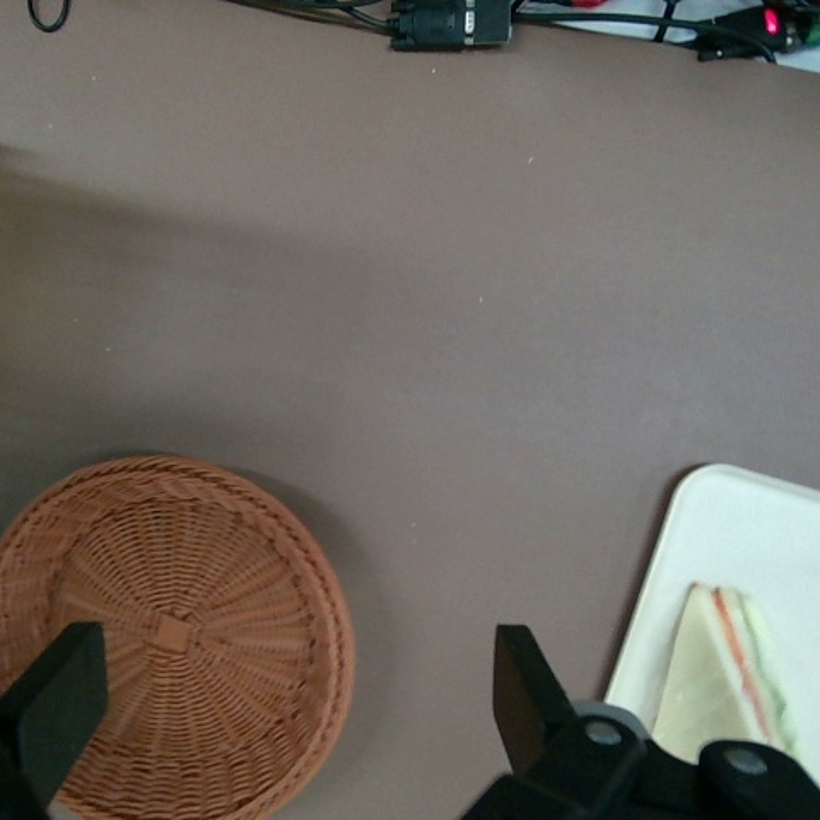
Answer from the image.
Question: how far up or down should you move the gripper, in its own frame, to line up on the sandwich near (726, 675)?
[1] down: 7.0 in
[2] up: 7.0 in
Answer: 1

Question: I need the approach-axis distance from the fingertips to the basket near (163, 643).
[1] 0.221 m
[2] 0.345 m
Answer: 2

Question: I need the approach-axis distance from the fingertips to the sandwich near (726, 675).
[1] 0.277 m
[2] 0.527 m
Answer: 1

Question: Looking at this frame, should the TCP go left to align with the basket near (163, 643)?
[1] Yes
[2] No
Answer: 1

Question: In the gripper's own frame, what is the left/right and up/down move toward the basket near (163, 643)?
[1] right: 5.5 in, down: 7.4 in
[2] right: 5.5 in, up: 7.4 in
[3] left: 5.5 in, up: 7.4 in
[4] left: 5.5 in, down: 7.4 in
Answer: 4

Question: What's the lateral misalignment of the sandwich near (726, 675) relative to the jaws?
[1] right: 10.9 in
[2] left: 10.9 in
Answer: 1

